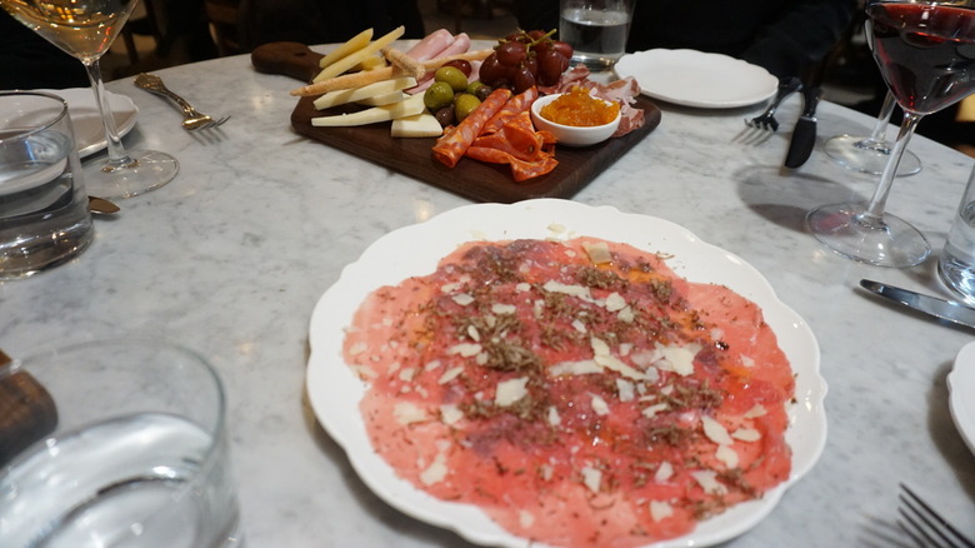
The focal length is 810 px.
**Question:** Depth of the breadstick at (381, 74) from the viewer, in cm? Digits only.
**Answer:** 73.4

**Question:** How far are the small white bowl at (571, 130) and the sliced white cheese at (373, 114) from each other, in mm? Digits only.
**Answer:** 173

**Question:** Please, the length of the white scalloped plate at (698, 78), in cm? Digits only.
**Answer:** 17.0

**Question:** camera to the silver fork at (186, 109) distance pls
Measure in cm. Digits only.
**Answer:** 74.9

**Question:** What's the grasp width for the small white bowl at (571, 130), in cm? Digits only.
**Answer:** 6.8

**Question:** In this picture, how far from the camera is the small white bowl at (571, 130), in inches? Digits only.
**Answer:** 26.7

